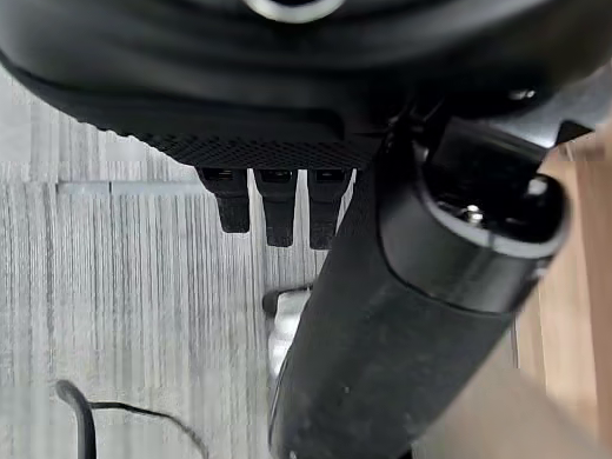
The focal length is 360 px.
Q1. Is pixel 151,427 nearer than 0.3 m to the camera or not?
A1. no

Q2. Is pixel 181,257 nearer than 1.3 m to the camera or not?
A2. yes

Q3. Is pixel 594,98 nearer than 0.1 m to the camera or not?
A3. yes

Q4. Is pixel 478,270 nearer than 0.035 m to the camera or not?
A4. no

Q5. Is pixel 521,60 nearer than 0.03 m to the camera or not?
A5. no

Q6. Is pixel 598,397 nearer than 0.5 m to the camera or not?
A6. no

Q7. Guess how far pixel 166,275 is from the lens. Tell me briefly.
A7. Its depth is about 0.617 m.

